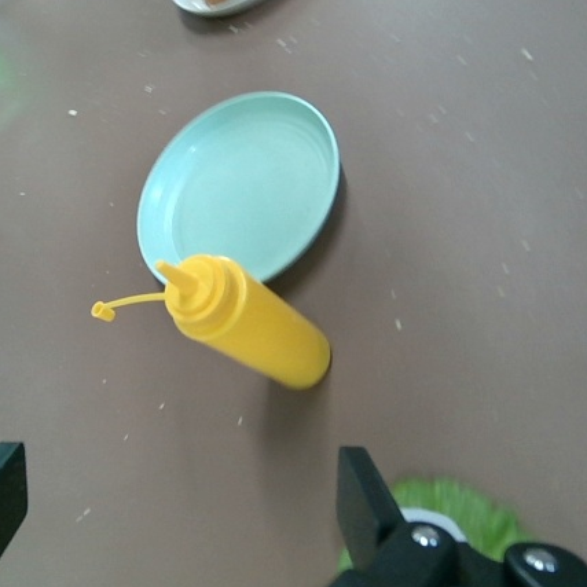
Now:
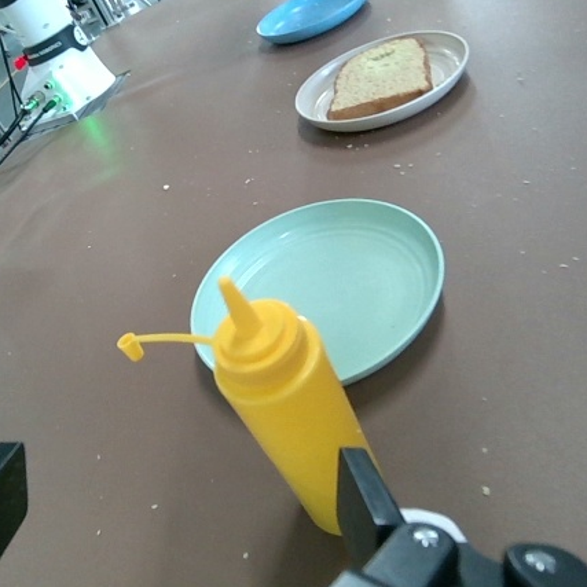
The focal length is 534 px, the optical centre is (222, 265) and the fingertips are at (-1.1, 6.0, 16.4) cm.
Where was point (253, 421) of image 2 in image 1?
[214, 345]
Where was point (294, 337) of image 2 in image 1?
[225, 283]
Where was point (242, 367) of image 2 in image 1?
[193, 317]
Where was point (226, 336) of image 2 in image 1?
[173, 296]
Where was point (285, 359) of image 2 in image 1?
[223, 301]
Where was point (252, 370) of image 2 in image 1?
[201, 317]
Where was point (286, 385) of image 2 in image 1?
[231, 317]
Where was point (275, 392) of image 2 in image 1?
[224, 324]
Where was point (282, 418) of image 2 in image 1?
[235, 338]
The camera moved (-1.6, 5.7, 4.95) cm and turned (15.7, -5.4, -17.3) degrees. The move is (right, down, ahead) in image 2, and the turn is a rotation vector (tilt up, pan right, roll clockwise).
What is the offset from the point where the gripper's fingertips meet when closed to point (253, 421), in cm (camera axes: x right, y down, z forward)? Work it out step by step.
Same point in image 1: (214, 345)
Lens distortion: small
With the camera's turn undone = (214, 345) rotated by (-15.7, 5.4, 17.3) degrees = (217, 504)
Shift in y = 504 - 421 = 83 px
Pixels from centre = 504 - 265 = 239 px
Depth = (focal length × move down - pixels from centre × move ahead) / shift = (534 × 5.7 - 239 × 4.95) / 83 = (3043.8 - 1183.05) / 83 = 1860.75 / 83 = 22.4 cm
Right of the camera = (x - centre x) × depth / focal length = (253 - 222) × 22.4 / 534 = 1.3 cm
Down from the camera = (y - centre y) × depth / focal length = (421 - 265) × 22.4 / 534 = 6.5 cm
From the fingertips = (right, down, depth) - fingertips = (1.3, 6.5, 22.4) - (-1.1, 6.0, 16.4) = (2.4, 0.5, 6.0) cm
Would closing now pinch that exact spot? no
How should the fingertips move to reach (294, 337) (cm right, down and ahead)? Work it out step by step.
Same point in image 1: (225, 283)
Lens distortion: small
With the camera's turn undone = (225, 283) rotated by (-15.7, 5.4, 17.3) degrees = (248, 441)
Shift in y = 441 - 337 = 104 px
Pixels from centre = 441 - 265 = 176 px
Depth = (focal length × move down - pixels from centre × move ahead) / shift = (534 × 5.7 - 176 × 4.95) / 104 = (3043.8 - 871.2) / 104 = 2172.6 / 104 = 20.9 cm
Right of the camera = (x - centre x) × depth / focal length = (294 - 222) × 20.9 / 534 = 2.8 cm
Down from the camera = (y - centre y) × depth / focal length = (337 - 265) × 20.9 / 534 = 2.8 cm
From the fingertips = (right, down, depth) - fingertips = (2.8, 2.8, 20.9) - (-1.1, 6.0, 16.4) = (3.9, -3.2, 4.5) cm
Would closing now pinch that exact spot? no
